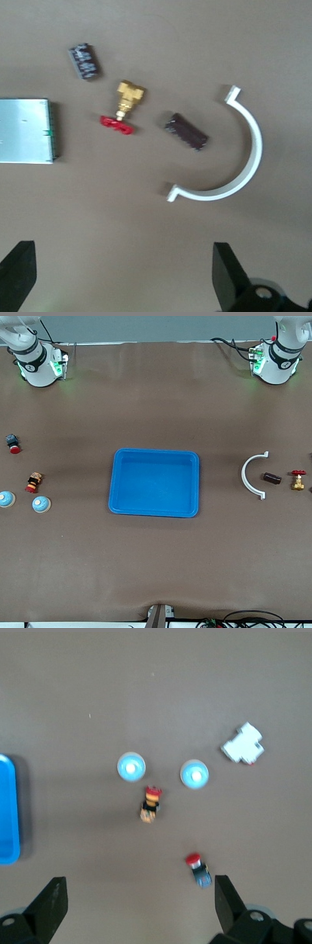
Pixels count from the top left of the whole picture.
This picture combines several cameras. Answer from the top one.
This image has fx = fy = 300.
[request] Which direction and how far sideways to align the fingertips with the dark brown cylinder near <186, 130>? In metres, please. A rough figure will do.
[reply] Approximately 0.07 metres to the right.
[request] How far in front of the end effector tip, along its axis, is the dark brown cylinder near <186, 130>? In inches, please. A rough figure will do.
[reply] Around 11 inches to go.
